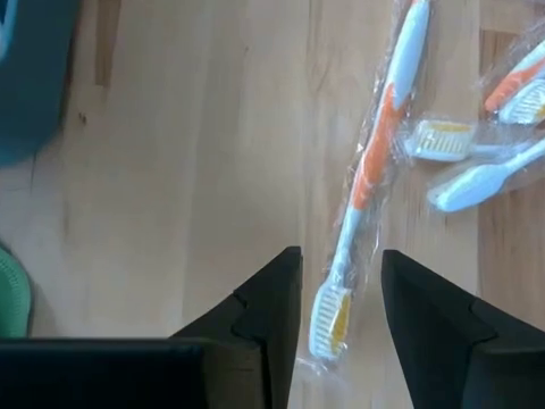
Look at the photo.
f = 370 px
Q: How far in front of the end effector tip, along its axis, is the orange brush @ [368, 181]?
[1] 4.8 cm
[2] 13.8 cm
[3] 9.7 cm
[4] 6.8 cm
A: 4
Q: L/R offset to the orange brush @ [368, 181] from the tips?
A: right 1.6 cm
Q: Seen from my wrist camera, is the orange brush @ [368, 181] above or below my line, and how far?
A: up 0.9 cm
